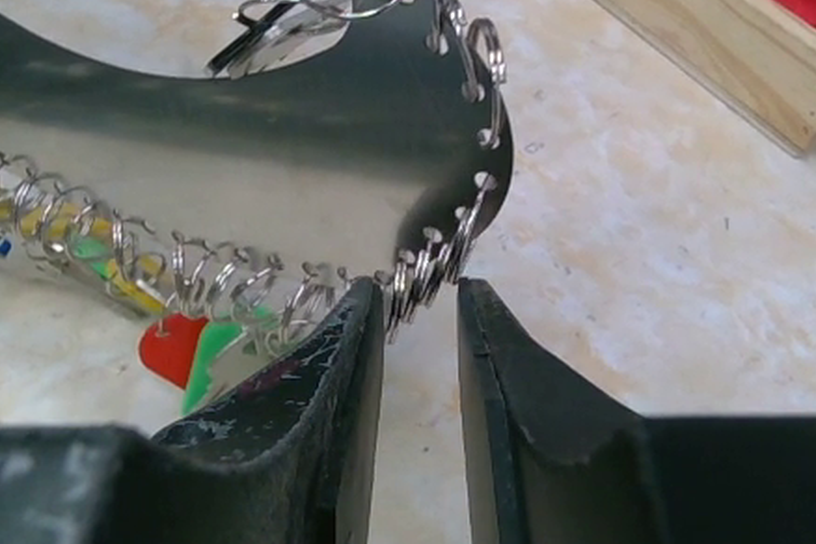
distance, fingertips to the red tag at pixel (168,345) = 0.106 metres
